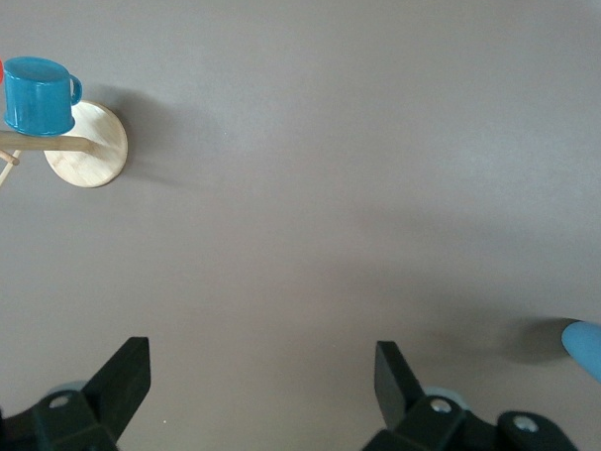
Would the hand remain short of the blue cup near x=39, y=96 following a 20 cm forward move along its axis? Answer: Yes
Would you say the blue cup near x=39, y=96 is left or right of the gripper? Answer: Left
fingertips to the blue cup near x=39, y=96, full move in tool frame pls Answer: Left by 27.4 cm, then up by 17.6 cm, then forward by 28.6 cm
